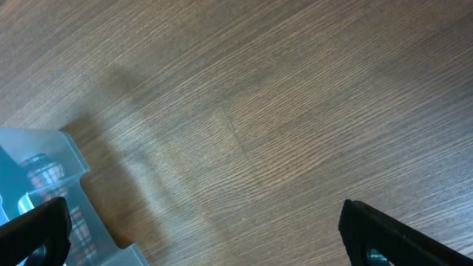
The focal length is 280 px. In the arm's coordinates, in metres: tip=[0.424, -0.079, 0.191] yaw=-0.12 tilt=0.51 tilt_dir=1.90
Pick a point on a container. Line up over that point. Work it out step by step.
Container: pixel (24, 165)
Going straight down, the gripper lands at: (258, 147)
Offset right in the picture ≈ -0.228 m
Offset up in the picture ≈ -0.018 m
Picture right, in the arm's axes = (cos(yaw), sin(yaw)) = (cos(-0.12), sin(-0.12)) = (0.993, -0.120)
Picture up, in the arm's axes = (-sin(yaw), cos(yaw)) = (0.120, 0.993)
Move = offset right × picture right + offset up × picture up = -0.228 × (0.993, -0.120) + (-0.018) × (0.120, 0.993) = (-0.229, 0.009) m
New position = tip + move = (0.424, -0.079) + (-0.229, 0.009) = (0.195, -0.070) m
Distance to move = √((-0.229)² + 0.009²) = 0.229 m
Lined up before moving (within 0.02 m)? 0.229 ≥ 0.02, so no
